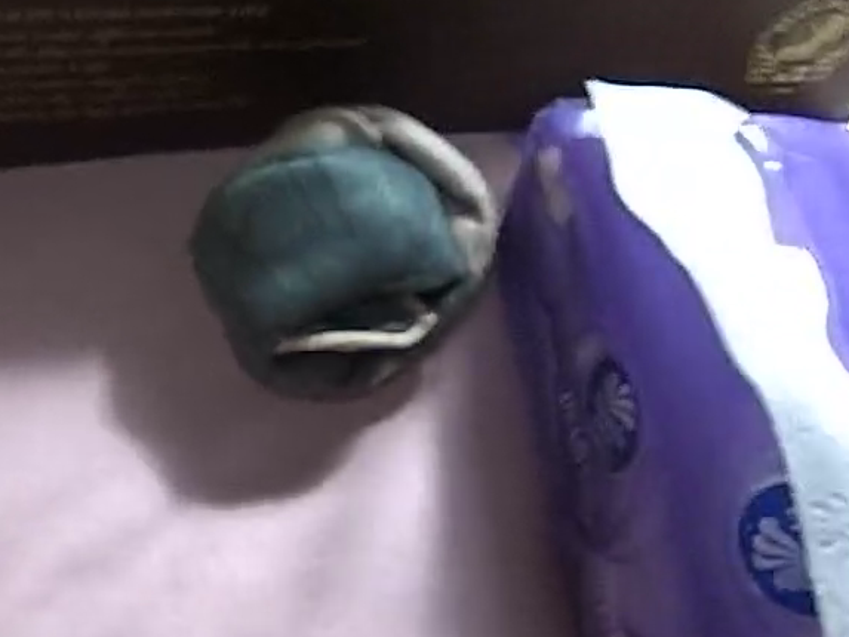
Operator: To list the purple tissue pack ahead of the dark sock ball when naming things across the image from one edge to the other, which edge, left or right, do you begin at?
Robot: right
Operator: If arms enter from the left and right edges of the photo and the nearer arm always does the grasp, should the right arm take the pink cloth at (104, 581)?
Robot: no
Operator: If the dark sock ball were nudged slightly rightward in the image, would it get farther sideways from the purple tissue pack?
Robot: no
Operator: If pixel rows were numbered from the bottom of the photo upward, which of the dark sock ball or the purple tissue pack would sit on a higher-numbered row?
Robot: the dark sock ball
